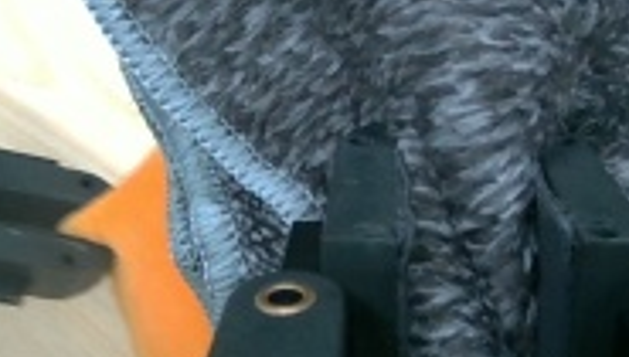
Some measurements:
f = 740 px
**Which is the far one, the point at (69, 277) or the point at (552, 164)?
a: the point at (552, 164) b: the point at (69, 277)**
b

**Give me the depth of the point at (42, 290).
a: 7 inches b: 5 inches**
a

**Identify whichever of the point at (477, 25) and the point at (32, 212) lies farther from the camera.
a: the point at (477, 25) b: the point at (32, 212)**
b

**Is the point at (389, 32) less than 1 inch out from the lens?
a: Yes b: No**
b

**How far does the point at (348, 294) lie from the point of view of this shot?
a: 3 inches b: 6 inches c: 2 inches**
a

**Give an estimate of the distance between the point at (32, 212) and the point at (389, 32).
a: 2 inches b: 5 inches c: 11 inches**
b

